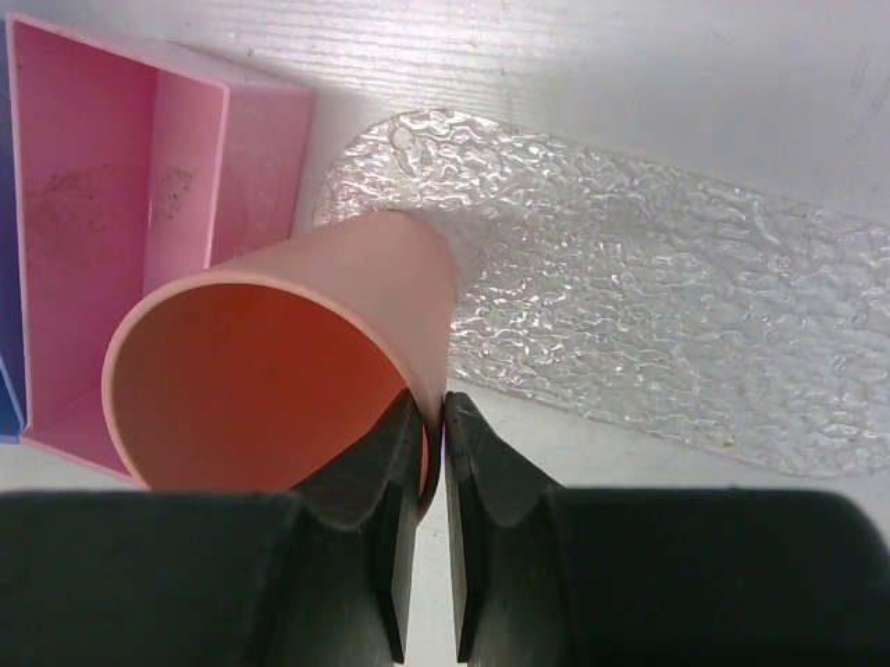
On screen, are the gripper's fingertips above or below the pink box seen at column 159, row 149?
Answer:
Below.
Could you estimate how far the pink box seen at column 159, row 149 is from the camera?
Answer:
243 mm.
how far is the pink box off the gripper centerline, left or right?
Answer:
Left: 124 mm.
